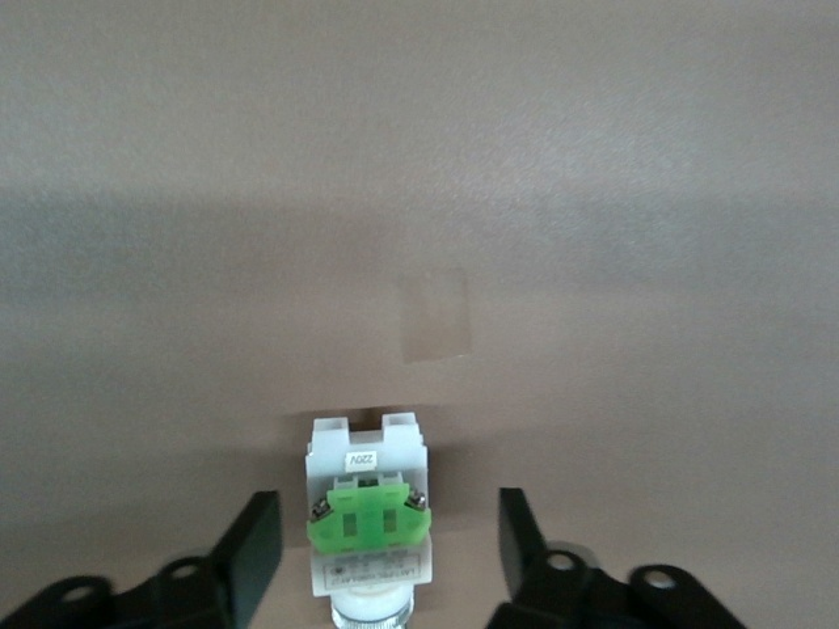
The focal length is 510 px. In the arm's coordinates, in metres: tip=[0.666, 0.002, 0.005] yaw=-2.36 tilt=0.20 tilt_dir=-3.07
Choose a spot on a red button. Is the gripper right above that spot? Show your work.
Red button: pixel (369, 518)
Spot straight below the gripper: (391, 512)
Offset right in the picture ~ -0.007 m
Offset up in the picture ~ 0.004 m
Picture right, in the arm's axes = (cos(yaw), sin(yaw)) = (cos(-2.36), sin(-2.36)) = (-0.710, -0.704)
Picture up, in the arm's axes = (-sin(yaw), cos(yaw)) = (0.704, -0.710)
Move = offset right * picture right + offset up * picture up = -0.007 * (-0.710, -0.704) + 0.004 * (0.704, -0.710) = (0.008, 0.002) m
Goal = tip + move = (0.666, 0.002) + (0.008, 0.002) = (0.674, 0.004) m
Length of the move = sqrt(0.008**2 + 0.002**2) = 0.008 m
Lined up (within 0.02 m)? 0.008 < 0.02, so yes
